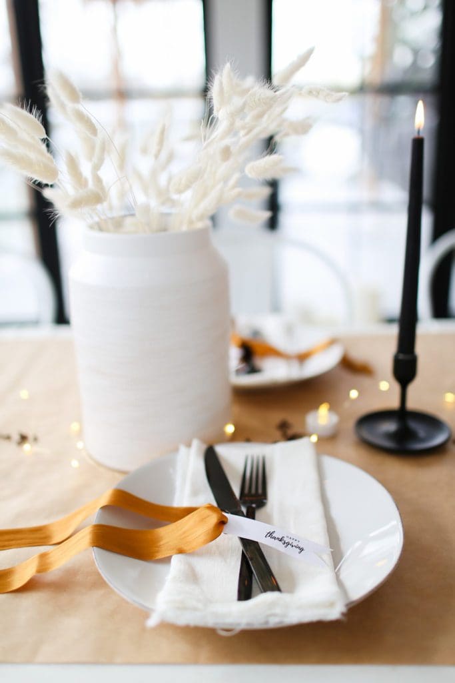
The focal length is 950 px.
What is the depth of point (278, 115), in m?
0.947
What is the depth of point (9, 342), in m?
1.412
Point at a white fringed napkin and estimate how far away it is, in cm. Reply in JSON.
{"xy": [221, 557], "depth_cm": 81.0}
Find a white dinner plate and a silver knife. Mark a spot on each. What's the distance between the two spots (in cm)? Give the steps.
White dinner plate: at (344, 513), depth: about 87.3 cm
Silver knife: at (236, 509), depth: about 86.2 cm
Offset in the image plane: about 9.9 cm
Depth offset = 87.3 - 86.2 = 1.1 cm
Distance = sqrt(offset in the image plane^2 + depth offset^2) = sqrt(9.9^2 + 1.1^2) = 10.0 cm
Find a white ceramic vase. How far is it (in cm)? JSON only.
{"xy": [149, 342], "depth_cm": 95.2}
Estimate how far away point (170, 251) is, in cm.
94.7
